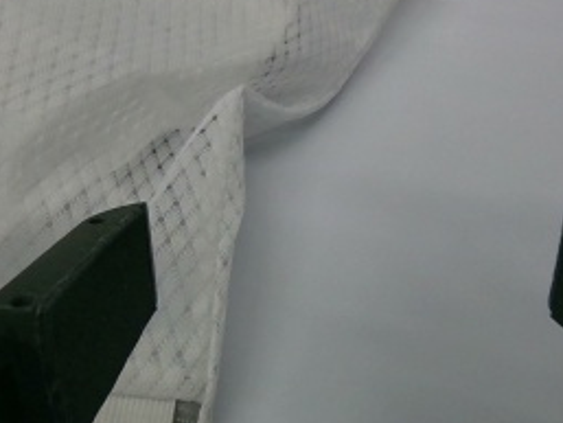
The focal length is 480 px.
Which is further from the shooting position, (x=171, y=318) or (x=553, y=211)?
(x=553, y=211)

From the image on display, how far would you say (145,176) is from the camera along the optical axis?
17.8cm

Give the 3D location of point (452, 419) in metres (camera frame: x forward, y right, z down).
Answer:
(0.133, 0.048, 0.059)

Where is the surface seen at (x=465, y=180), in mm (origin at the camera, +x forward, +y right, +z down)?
(188, 75, -12)

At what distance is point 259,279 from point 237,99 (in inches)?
2.71

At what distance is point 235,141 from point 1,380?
0.399 ft

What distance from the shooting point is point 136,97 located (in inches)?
6.96

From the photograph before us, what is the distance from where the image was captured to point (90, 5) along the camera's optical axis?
0.183 m

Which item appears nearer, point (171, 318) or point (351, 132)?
point (171, 318)

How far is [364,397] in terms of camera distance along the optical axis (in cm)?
14.0

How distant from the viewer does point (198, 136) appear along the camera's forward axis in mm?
171

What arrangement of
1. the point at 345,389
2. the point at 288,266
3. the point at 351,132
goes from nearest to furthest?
the point at 345,389 → the point at 288,266 → the point at 351,132

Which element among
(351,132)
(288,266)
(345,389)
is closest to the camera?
(345,389)

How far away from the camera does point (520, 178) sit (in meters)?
0.185

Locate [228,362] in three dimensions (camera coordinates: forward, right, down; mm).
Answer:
(152, -16, 47)

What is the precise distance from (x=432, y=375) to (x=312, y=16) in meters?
0.164

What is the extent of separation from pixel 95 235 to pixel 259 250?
98mm

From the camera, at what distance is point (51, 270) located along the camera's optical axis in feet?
0.241

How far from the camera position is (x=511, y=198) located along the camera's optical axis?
180 millimetres

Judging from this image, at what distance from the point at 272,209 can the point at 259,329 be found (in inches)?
2.05

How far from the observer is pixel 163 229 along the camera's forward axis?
6.01 inches

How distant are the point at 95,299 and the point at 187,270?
0.072 m

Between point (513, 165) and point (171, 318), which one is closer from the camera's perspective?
point (171, 318)
